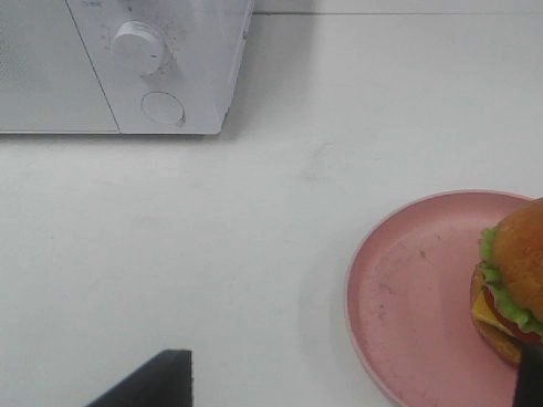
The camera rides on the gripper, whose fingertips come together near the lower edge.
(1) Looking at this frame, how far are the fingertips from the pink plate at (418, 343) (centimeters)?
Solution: 26.7 centimeters
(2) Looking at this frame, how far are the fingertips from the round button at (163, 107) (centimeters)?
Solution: 43.5 centimeters
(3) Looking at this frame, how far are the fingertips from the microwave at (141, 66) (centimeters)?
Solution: 40.1 centimeters
